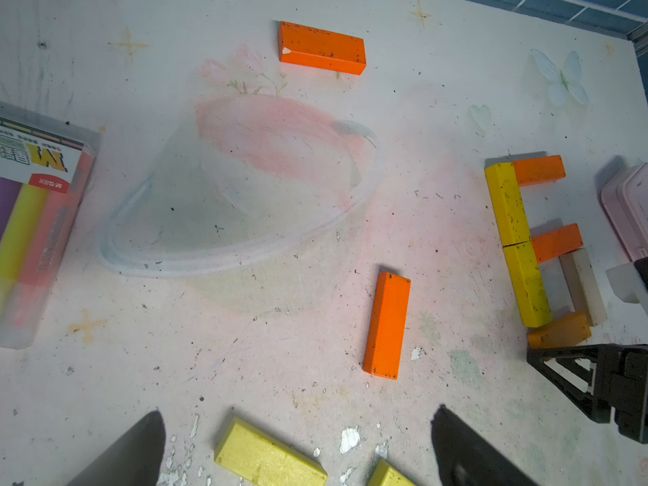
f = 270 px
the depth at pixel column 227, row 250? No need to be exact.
Roughly 9 in from the viewpoint.
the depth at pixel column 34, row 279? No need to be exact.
Roughly 6 in from the viewpoint.
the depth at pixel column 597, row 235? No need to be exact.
Roughly 16 in from the viewpoint.
